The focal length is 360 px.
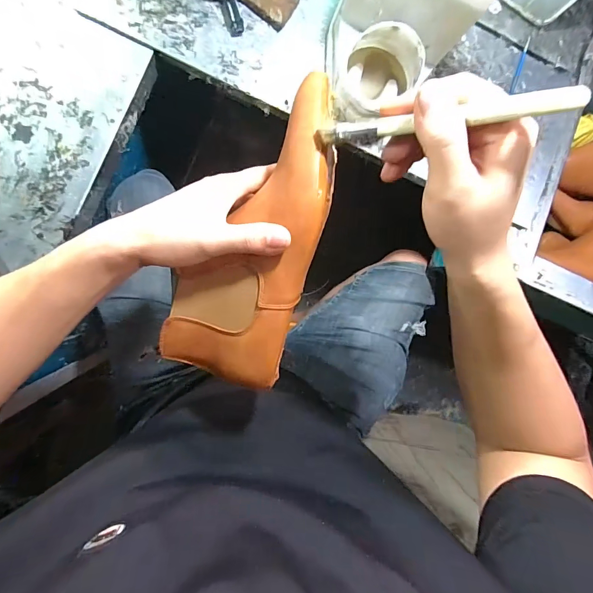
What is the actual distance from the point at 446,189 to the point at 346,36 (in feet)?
0.99

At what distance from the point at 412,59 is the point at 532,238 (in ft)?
1.03

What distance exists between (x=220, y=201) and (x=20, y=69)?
1.047 feet

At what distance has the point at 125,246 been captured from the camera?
0.889 ft

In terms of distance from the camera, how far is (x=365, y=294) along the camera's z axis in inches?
26.92

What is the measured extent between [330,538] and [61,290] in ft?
0.92

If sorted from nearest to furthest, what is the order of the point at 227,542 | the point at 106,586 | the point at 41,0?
the point at 106,586 → the point at 227,542 → the point at 41,0

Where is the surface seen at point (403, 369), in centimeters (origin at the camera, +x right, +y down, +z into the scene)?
(19.1, 12.7, 65.2)

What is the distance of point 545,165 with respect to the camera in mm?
520

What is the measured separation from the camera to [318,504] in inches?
12.56

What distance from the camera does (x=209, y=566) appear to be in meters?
0.23

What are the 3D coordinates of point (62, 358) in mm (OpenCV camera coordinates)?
(-460, 118, 707)

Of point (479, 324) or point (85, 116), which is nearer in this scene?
point (479, 324)

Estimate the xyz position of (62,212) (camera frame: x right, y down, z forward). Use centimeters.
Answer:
(-26.9, -9.8, 40.2)

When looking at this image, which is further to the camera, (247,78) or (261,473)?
(247,78)

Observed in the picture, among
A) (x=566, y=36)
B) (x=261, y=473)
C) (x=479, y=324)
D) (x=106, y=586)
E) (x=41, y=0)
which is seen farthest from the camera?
(x=566, y=36)

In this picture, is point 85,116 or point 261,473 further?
point 85,116

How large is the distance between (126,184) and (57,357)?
36.4cm

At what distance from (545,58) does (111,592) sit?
0.77 metres

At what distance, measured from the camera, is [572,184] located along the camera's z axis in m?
0.62

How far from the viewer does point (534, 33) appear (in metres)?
0.51

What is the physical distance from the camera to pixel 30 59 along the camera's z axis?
0.39 m

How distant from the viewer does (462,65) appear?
487mm
